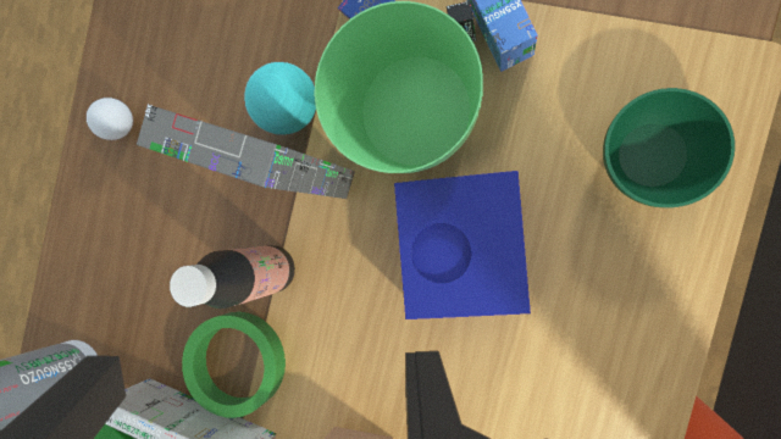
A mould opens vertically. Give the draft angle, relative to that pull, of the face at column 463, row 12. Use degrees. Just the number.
89
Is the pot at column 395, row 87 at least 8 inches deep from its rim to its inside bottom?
no
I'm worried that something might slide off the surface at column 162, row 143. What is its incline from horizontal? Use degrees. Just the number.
0
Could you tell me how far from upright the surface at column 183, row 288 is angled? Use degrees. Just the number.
90
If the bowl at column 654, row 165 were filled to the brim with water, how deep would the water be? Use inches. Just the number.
2
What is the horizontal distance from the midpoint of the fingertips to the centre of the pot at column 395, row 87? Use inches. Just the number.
6
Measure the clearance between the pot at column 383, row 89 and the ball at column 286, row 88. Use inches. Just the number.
1
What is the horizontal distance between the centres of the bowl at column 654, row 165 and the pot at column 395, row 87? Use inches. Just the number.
8
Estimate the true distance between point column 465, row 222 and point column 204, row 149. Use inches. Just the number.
8
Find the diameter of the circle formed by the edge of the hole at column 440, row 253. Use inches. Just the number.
2
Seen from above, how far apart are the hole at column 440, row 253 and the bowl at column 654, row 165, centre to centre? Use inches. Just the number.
8
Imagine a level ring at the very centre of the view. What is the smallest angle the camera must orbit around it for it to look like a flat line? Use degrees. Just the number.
78
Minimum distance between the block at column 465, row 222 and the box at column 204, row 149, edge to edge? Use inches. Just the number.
2
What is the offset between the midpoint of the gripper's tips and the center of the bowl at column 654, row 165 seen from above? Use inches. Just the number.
8
